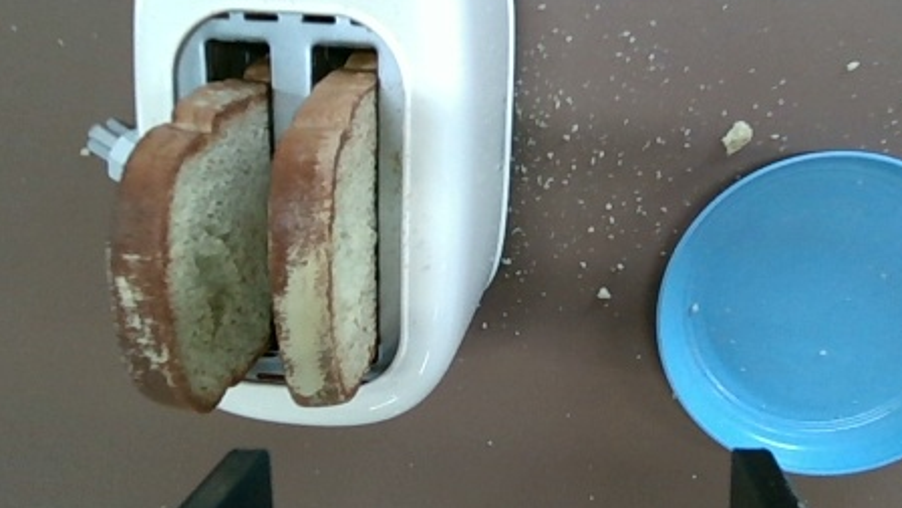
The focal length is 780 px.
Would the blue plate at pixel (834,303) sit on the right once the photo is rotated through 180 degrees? No.
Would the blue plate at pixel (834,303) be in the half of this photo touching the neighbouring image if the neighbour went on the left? No.
